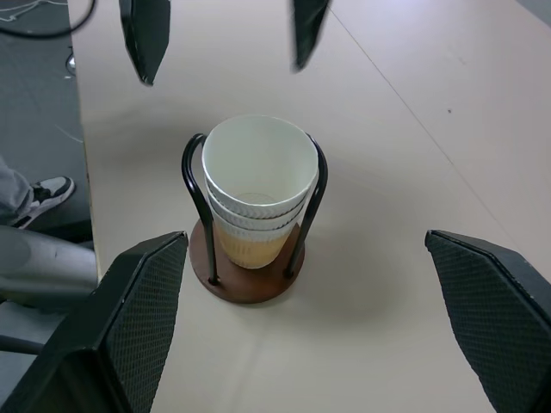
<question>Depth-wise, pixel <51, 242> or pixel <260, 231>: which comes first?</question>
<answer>Pixel <260, 231>.</answer>
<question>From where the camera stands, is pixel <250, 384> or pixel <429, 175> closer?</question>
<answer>Pixel <250, 384>.</answer>
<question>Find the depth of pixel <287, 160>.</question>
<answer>226 mm.</answer>
